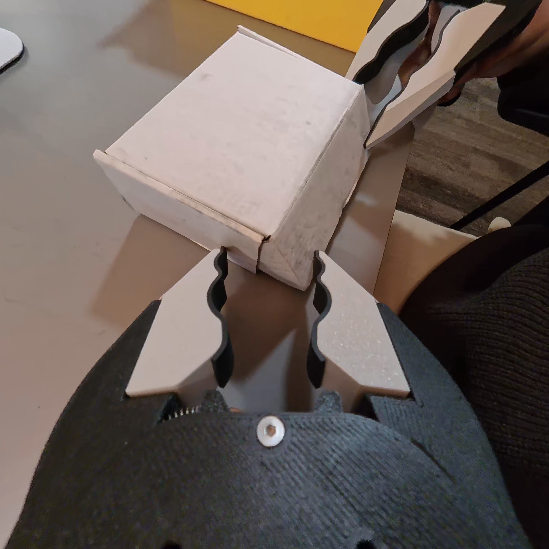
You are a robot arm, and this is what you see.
What's the camera depth reading for the grey table at pixel 53,184 (centimetres)? Answer in a sentence.

The grey table at pixel 53,184 sits about 17.8 cm away.

Estimate how far the yellow sheet at pixel 297,17 lies from the grey table at pixel 53,184 in the physical scene. Report lengths in centimetres. Tell me briefly.

About 31.3 cm apart.

Going by depth from the camera, is the yellow sheet at pixel 297,17 the nearer one relative to the point at 517,461? (yes/no)

no

How much further from the camera does the point at 524,62 appear to be than the point at 278,234 (centimetres)? Answer in a sentence.

The point at 524,62 is 8.3 cm farther back.

Report the depth value at the point at 275,233. Report lengths in centimetres. Tell me briefly.

Estimated at 12.1 cm.

I wonder if the point at 282,50 is further away from the camera than the point at 485,117. (yes/no)

no

